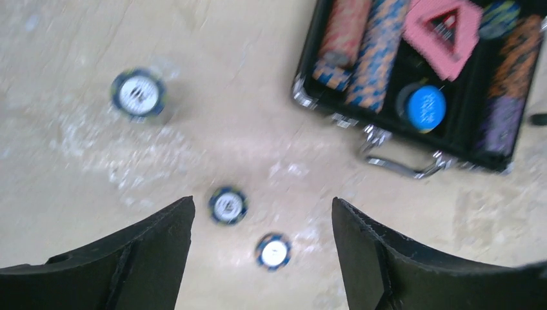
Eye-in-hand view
The fingertips would draw even with the round blue button at (426, 106) after a forward move of 17.9 cm.
Only counting the approach direction, the case at (460, 155) is forward of the fingertip plane by 13.6 cm.
For the fingers to line up with the round blue button at (426, 106), the hand should shift 18.4 cm right.
The case at (460, 155) lies to the gripper's right.
